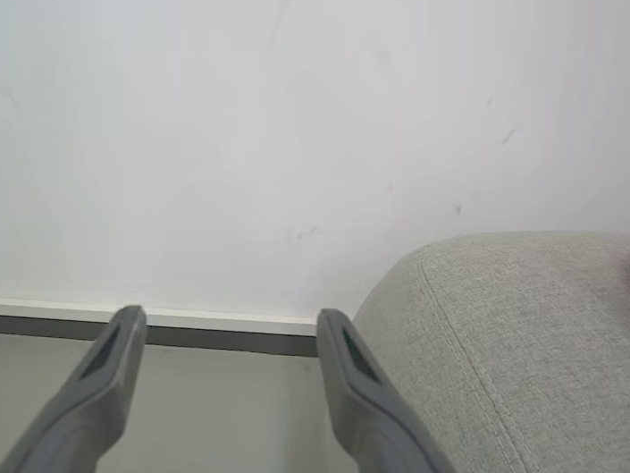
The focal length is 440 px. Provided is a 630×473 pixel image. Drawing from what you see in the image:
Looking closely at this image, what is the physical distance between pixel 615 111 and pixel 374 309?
15.74 inches

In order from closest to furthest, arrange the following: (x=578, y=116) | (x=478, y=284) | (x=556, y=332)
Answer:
(x=556, y=332) → (x=478, y=284) → (x=578, y=116)

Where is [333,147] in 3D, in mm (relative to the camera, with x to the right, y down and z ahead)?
(19, -105, 551)

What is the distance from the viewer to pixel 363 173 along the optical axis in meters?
0.568

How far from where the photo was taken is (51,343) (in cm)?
63.6

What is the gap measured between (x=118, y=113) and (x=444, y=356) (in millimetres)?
454

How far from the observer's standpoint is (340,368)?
88mm

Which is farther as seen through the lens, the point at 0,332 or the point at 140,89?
the point at 0,332

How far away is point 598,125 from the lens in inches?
22.11

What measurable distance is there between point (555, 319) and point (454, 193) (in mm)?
357

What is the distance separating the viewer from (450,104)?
53.9 centimetres

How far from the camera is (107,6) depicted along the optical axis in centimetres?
46.2

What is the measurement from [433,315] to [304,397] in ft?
1.286

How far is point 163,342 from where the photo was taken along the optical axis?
665 millimetres

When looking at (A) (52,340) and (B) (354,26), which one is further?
(A) (52,340)

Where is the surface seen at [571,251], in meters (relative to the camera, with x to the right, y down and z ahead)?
(0.163, 0.011, 0.311)

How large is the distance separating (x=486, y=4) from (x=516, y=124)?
0.133 metres

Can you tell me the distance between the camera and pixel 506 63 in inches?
20.65

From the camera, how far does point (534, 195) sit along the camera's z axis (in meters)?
0.597

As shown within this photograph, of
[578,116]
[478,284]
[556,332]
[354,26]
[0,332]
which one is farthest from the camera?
[0,332]

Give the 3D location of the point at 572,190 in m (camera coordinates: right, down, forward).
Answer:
(0.309, -0.053, 0.597)

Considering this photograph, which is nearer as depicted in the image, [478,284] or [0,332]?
[478,284]

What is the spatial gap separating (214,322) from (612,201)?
54.5 centimetres
